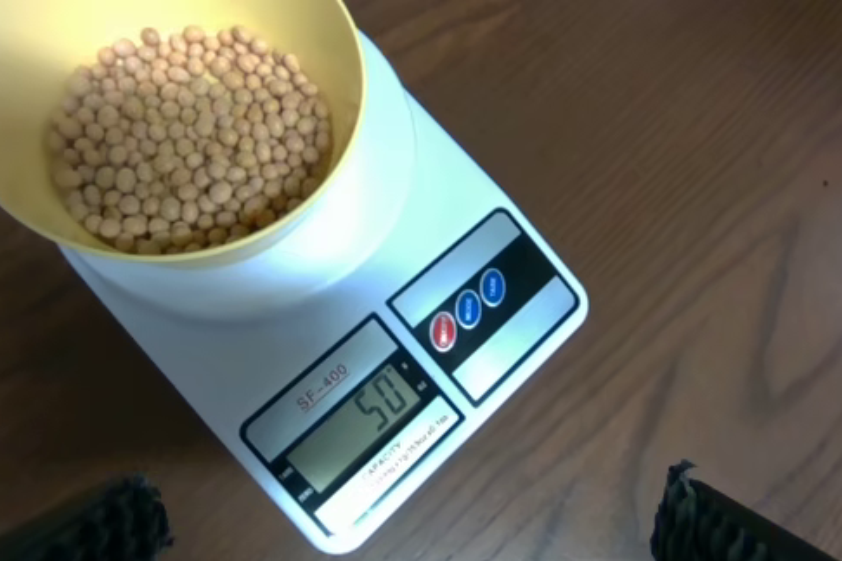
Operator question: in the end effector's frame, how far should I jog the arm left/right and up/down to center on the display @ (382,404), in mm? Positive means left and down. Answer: (+13, +55)
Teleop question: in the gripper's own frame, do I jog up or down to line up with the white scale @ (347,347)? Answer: down
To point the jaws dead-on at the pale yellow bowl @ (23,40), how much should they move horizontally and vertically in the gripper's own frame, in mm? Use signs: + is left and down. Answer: (+120, -72)
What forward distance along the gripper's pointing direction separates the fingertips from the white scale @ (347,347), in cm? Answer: 11.9
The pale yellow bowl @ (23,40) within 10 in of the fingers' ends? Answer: yes
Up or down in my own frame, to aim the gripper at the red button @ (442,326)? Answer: down
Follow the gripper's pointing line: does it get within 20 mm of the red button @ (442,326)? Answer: no
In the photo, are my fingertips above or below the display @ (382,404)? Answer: below
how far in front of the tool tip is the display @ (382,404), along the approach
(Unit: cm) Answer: 10.8
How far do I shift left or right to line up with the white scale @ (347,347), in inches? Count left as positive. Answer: +1.0
